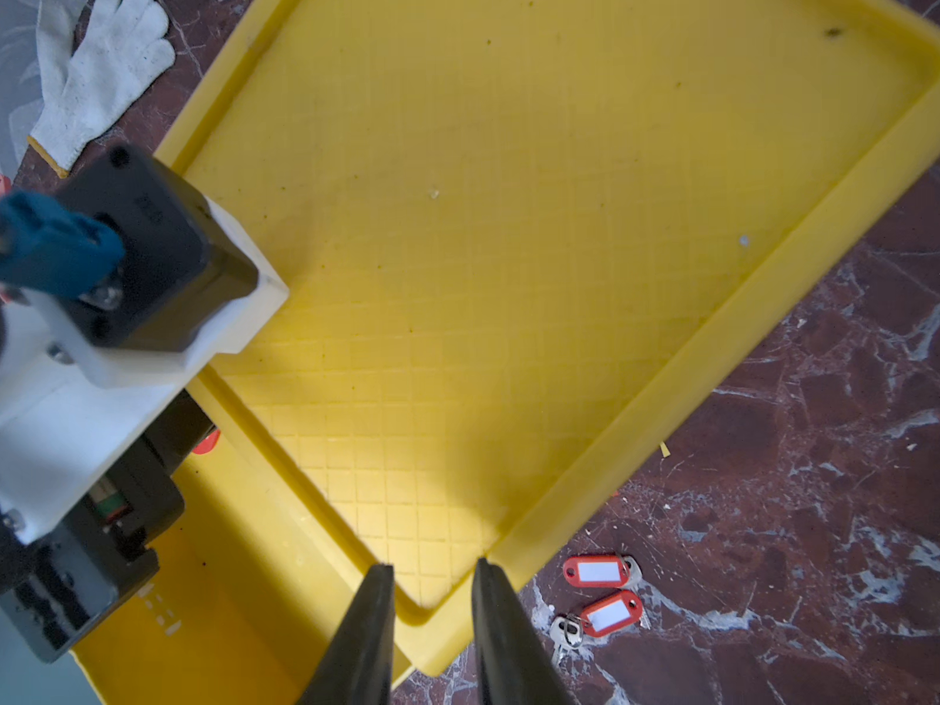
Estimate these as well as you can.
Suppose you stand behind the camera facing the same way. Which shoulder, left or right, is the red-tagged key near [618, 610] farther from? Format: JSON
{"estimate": "left"}
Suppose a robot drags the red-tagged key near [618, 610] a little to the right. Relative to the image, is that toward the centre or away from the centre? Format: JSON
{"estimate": "away from the centre"}
